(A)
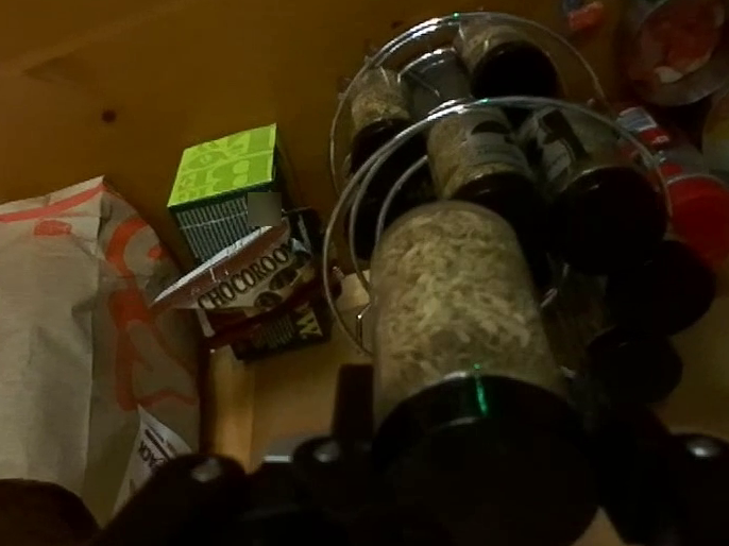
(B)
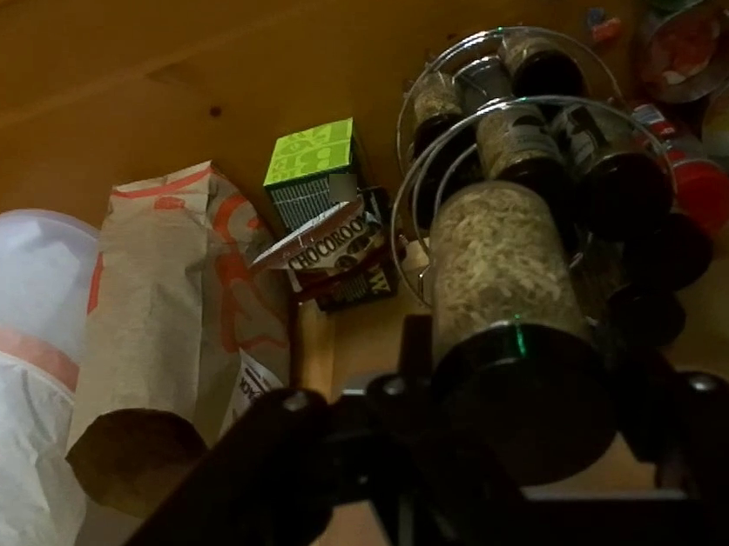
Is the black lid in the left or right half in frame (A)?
right
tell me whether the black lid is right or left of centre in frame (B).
right
